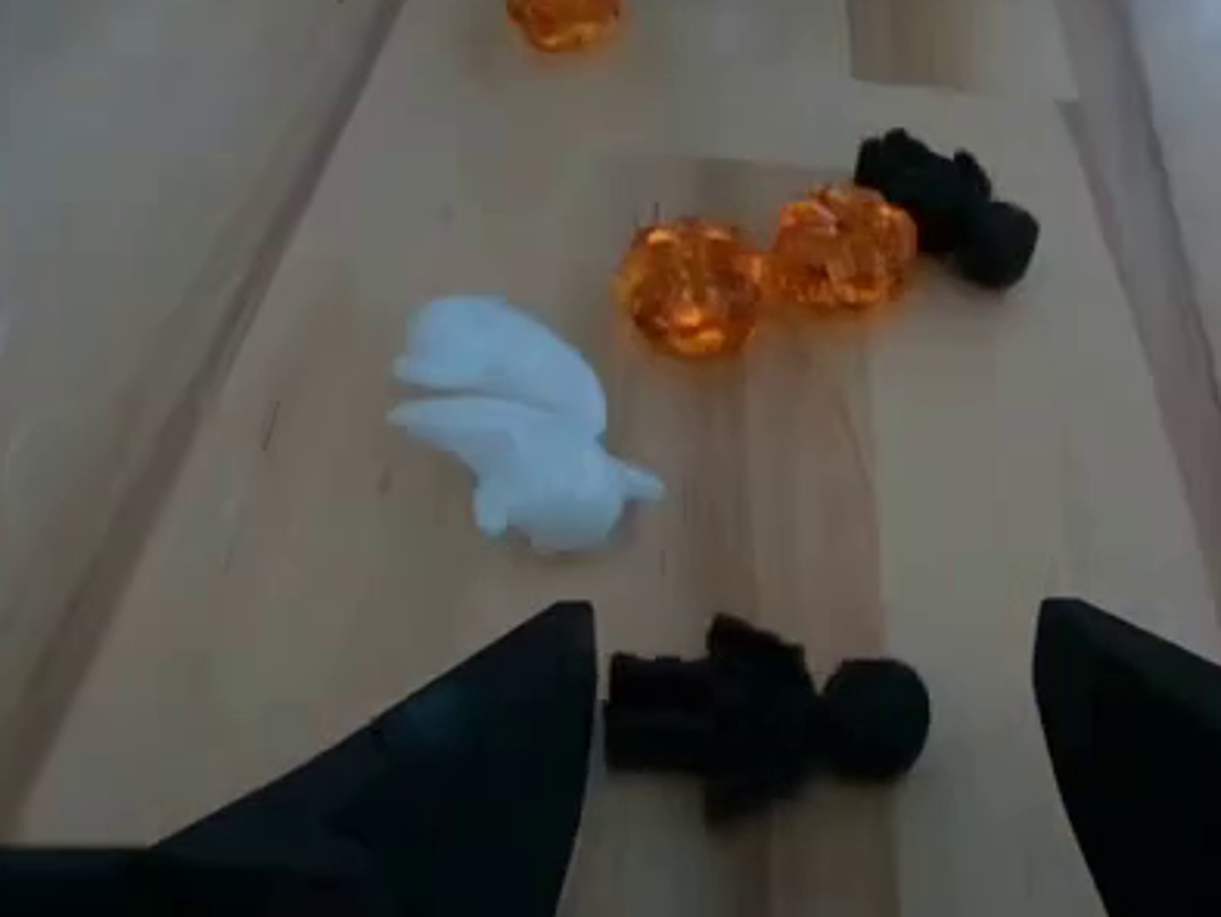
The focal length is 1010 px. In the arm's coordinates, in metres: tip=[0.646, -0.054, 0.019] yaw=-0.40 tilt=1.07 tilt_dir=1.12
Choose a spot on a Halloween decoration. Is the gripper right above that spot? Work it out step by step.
Halloween decoration: pixel (722, 716)
Going straight down, the gripper lands at: (804, 664)
Error right in the image ~ -0.010 m
Error up in the image ~ -0.007 m
Image right, in the arm's axes = (cos(yaw), sin(yaw)) = (cos(-0.40), sin(-0.40)) = (0.921, -0.389)
Image up, in the arm's axes = (-sin(yaw), cos(yaw)) = (0.389, 0.921)
Move = error right * image right + error up * image up = -0.010 * (0.921, -0.389) + (-0.007) * (0.389, 0.921) = (-0.012, -0.003) m
Target = tip + move = (0.646, -0.054) + (-0.012, -0.003) = (0.634, -0.057) m
Distance to move = sqrt((-0.012)**2 + (-0.003)**2) = 0.012 m
Lined up (within 0.02 m)? 0.012 < 0.02, so yes
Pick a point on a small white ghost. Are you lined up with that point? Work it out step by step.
Small white ghost: pixel (523, 433)
Going straight down, the gripper lands at: (804, 664)
Error right in the image ~ -0.035 m
Error up in the image ~ 0.031 m
Image right, in the arm's axes = (cos(yaw), sin(yaw)) = (cos(-0.40), sin(-0.40)) = (0.921, -0.389)
Image up, in the arm's axes = (-sin(yaw), cos(yaw)) = (0.389, 0.921)
Move = error right * image right + error up * image up = -0.035 * (0.921, -0.389) + 0.031 * (0.389, 0.921) = (-0.020, 0.042) m
Target = tip + move = (0.646, -0.054) + (-0.020, 0.042) = (0.626, -0.012) m
Distance to move = sqrt((-0.020)**2 + 0.042**2) = 0.047 m
Lined up (within 0.02 m)? 0.047 >= 0.02, so no
